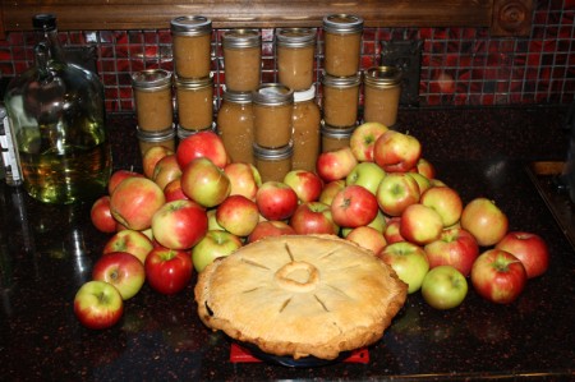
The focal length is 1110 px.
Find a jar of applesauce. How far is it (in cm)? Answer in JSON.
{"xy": [306, 130], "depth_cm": 189.7}
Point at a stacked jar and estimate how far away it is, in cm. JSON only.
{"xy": [340, 74], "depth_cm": 187.3}
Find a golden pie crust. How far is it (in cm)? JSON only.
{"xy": [302, 297], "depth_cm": 154.3}
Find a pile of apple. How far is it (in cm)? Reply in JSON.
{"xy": [300, 203], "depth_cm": 184.0}
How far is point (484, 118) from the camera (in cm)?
208.9
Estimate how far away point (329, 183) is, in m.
1.878
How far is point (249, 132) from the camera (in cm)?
189.1
